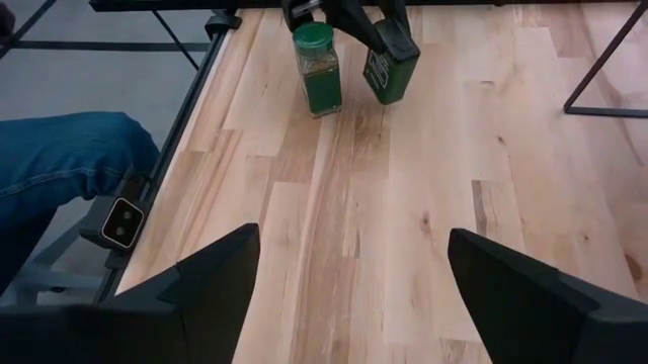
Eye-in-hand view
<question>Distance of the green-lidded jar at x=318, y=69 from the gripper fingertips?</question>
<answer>The fingertips are 29.1 centimetres from the green-lidded jar at x=318, y=69.</answer>
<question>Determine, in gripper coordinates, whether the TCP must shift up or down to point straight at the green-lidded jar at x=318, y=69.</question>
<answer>In gripper coordinates, pointing straight at the green-lidded jar at x=318, y=69 requires the gripper to move up.</answer>
